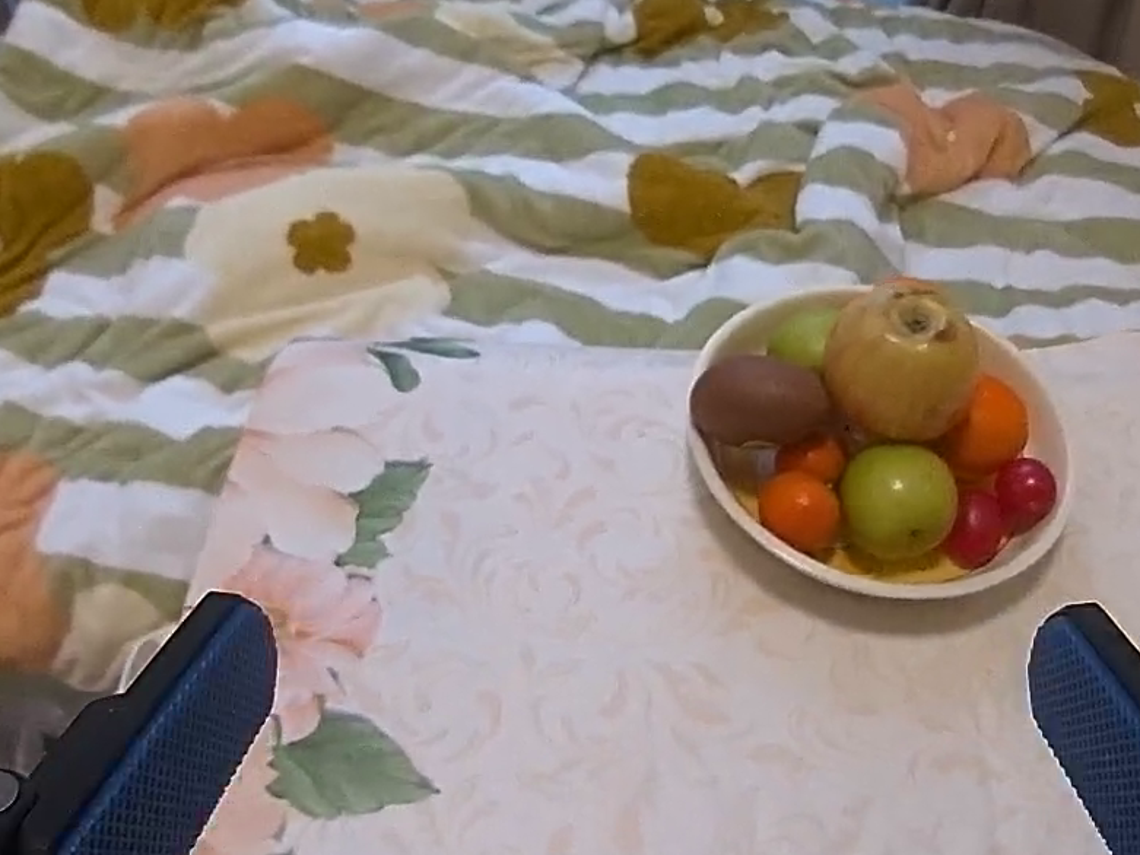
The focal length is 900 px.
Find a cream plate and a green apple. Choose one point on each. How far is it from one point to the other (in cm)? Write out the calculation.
Cream plate: at (934, 577), depth: about 39.9 cm
Green apple: at (901, 498), depth: about 37.8 cm
Difference in the image plane: about 4.9 cm
Depth difference = 39.9 - 37.8 = 2.1 cm
Total distance = sqrt(difference in the image plane^2 + depth difference^2) = sqrt(4.9^2 + 2.1^2) = 5.3 cm
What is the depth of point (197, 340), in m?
0.740
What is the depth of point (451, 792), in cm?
32.0
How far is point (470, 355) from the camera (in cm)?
49.9
